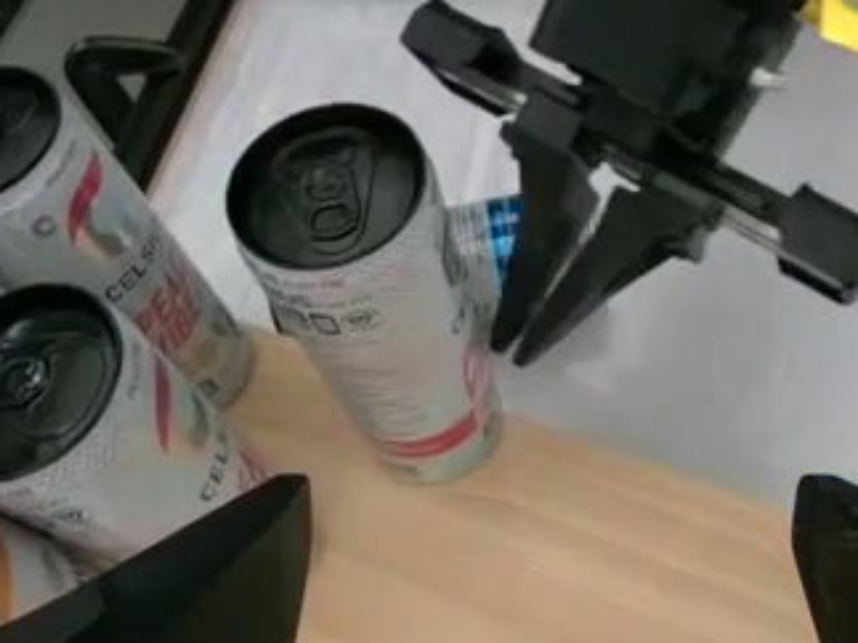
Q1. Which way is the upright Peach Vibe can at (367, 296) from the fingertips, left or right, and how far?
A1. My estimate is 0.036m left.

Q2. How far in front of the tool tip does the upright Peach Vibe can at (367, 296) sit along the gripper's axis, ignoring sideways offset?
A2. About 0.120m along the axis.

